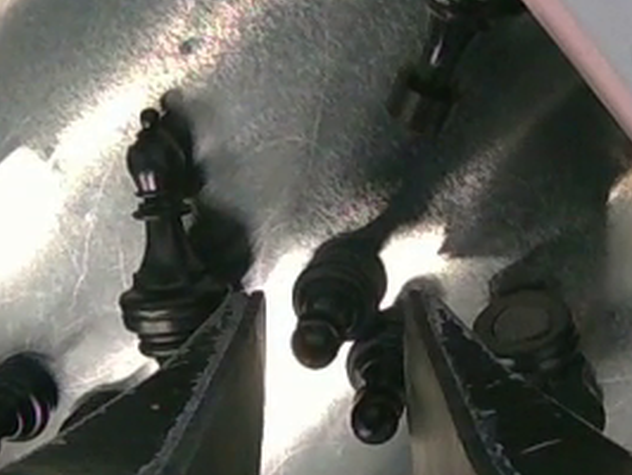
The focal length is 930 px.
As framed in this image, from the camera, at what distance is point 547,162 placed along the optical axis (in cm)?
15.5

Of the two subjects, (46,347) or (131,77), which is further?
(46,347)

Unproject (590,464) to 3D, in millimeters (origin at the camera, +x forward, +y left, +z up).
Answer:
(79, -23, -19)

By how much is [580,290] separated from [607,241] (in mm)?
10

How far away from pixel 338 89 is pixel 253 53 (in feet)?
0.05

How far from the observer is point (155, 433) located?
8.9cm

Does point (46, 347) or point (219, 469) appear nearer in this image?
point (219, 469)

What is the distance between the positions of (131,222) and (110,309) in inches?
0.76

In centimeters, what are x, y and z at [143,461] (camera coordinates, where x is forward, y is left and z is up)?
(8.1, 1.5, -1.9)

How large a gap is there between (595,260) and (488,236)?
0.061 ft

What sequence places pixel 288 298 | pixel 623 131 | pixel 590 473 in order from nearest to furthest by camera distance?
pixel 590 473 → pixel 623 131 → pixel 288 298

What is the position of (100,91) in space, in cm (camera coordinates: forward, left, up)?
(16.5, 3.8, 2.6)

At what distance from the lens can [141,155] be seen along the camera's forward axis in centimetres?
15.9

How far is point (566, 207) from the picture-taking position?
0.16 meters

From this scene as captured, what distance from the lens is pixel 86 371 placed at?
18.7 cm

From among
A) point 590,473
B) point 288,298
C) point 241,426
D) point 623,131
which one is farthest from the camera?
point 288,298

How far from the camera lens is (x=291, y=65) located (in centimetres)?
15.8

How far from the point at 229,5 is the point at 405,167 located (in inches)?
1.60

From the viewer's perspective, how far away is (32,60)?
0.17m

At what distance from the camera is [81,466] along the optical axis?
80mm

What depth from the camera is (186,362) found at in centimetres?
11.0

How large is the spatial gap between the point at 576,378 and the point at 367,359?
3.6 cm

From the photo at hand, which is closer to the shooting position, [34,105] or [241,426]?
[241,426]
